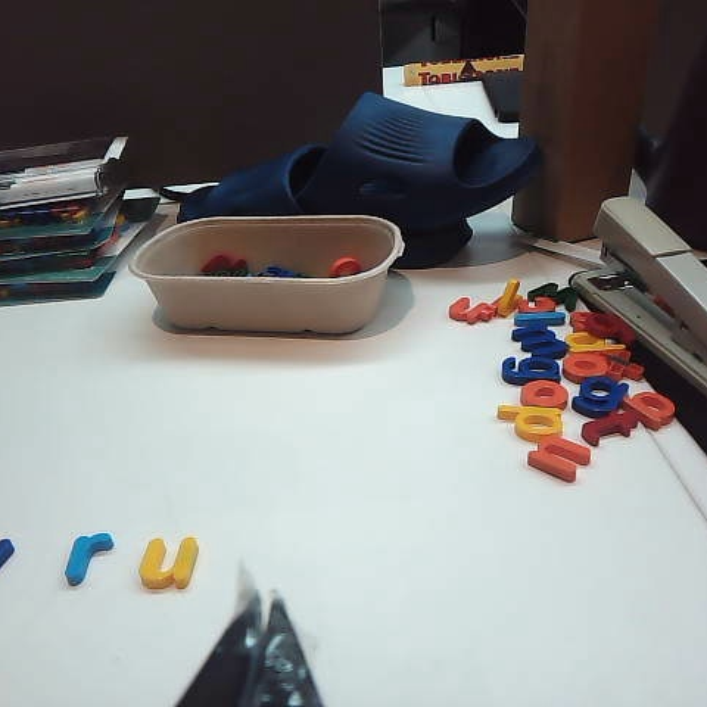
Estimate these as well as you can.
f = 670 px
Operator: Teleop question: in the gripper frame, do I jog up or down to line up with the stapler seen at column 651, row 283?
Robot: down
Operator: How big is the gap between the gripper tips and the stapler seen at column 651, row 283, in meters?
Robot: 0.375
